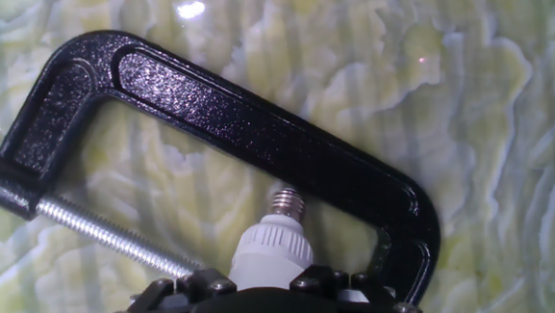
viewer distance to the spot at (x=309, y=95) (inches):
12.5
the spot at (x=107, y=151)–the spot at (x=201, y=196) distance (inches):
2.8
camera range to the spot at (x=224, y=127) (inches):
11.6
